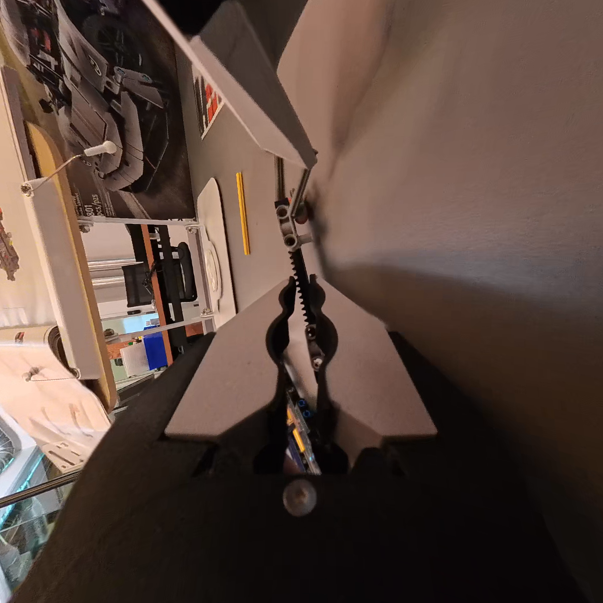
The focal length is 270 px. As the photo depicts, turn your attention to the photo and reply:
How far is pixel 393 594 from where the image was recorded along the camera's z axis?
3.8cm

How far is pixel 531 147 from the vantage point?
2.51 inches

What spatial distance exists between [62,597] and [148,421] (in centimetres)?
3.1

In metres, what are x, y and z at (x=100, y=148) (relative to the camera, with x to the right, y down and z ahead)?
(-0.190, -0.143, 0.262)

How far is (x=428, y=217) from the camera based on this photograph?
90 mm

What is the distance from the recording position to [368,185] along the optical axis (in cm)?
11.2

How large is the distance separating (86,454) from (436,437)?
0.536m

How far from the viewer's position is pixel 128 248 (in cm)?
406.2

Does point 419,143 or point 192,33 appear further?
point 419,143

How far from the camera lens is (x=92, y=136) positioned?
1.345 feet

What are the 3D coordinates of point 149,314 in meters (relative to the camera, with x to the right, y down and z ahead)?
(-2.097, 0.178, 3.772)

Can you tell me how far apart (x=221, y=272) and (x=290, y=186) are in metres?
0.226

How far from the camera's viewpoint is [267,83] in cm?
8.3

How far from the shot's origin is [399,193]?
99 millimetres

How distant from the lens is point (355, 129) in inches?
4.45

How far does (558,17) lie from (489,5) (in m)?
0.018

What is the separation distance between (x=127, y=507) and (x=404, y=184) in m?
0.115

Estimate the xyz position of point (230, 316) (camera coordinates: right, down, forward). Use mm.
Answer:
(-95, 20, 369)

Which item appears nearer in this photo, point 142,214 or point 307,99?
point 307,99

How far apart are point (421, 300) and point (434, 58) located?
0.236 feet

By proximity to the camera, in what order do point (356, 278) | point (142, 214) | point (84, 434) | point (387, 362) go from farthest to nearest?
point (142, 214), point (84, 434), point (356, 278), point (387, 362)

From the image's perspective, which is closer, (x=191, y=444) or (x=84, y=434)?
(x=191, y=444)

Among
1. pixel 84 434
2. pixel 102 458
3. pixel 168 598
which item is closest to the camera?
pixel 168 598
